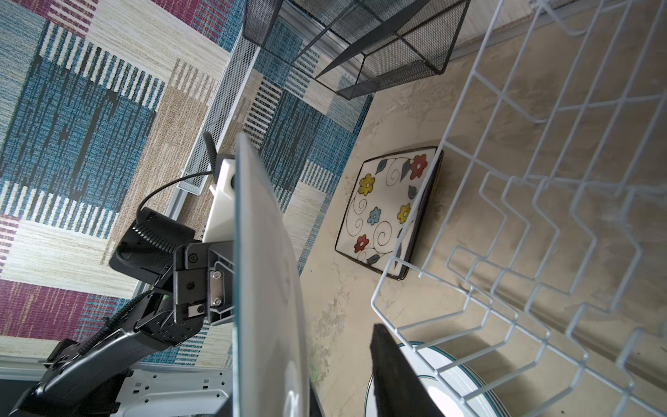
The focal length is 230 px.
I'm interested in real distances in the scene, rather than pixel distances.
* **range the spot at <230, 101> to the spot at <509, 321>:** 658 mm
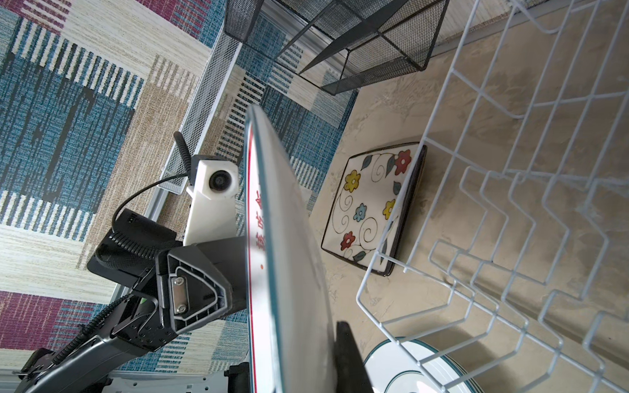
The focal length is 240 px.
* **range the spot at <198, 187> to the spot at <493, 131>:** 380 mm
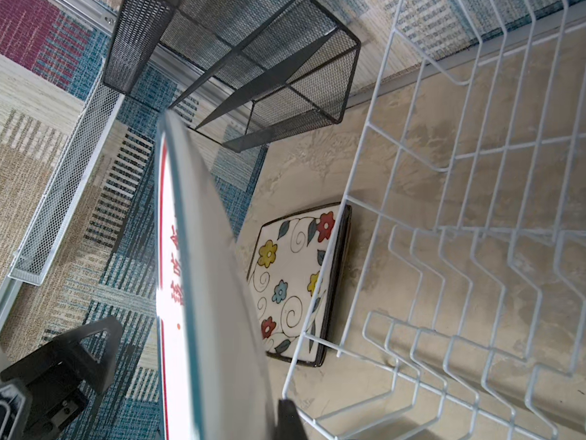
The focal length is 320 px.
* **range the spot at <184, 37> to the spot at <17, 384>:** 634 mm
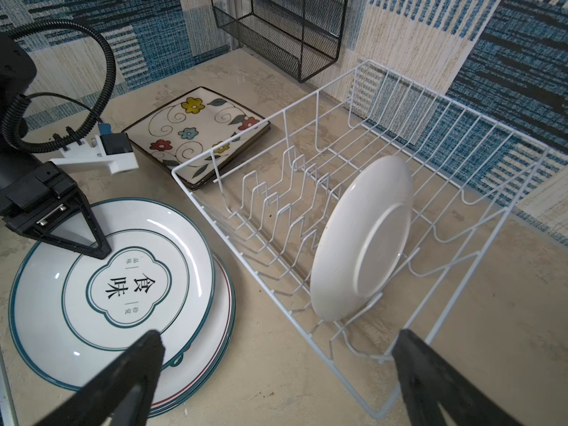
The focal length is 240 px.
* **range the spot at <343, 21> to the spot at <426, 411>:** 592 mm
